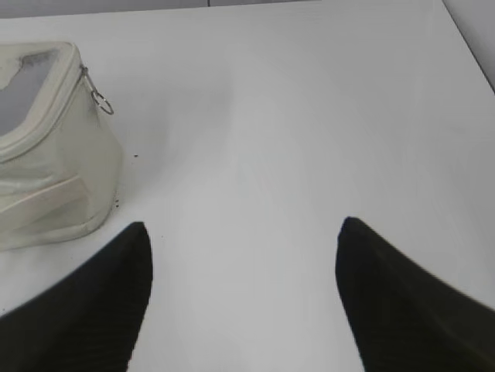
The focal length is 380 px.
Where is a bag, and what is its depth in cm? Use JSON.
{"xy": [50, 170], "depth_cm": 31.5}
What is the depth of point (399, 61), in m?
0.510
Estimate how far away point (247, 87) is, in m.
0.501
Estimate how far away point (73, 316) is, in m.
0.072
